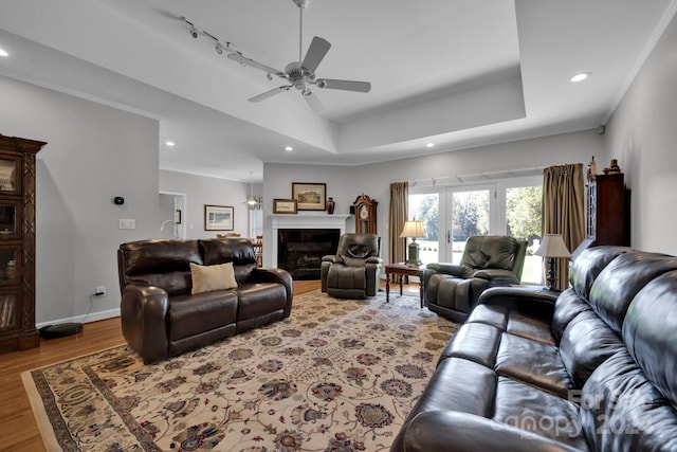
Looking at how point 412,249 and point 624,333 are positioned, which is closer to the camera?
point 624,333

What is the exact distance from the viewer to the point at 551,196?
13.5 feet

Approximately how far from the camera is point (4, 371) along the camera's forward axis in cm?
221

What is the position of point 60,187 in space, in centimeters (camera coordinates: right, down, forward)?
(-304, -42, 312)

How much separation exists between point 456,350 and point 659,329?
0.84 metres

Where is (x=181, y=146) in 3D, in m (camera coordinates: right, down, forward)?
(-2.87, -1.45, 5.20)

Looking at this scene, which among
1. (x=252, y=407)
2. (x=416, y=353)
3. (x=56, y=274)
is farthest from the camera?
(x=56, y=274)

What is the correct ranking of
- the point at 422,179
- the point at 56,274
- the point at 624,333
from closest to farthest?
the point at 624,333 → the point at 56,274 → the point at 422,179

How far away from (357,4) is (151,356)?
340 centimetres

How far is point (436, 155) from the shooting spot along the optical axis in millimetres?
5336

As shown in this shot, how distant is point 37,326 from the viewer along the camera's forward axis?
2957 mm

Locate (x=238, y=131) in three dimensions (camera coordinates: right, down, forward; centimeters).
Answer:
(-148, -139, 422)

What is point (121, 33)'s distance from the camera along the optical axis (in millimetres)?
2617

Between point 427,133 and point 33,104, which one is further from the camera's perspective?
point 427,133

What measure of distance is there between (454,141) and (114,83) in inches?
177

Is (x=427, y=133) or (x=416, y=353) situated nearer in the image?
(x=416, y=353)

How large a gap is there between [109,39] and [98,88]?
642 mm

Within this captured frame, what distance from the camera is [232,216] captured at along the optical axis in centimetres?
891

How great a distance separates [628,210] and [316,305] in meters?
3.63

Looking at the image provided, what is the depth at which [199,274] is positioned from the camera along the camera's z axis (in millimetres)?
2982

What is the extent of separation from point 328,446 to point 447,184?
4.67 m

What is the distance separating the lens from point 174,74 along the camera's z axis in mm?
3006

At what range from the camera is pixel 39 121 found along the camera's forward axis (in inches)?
117
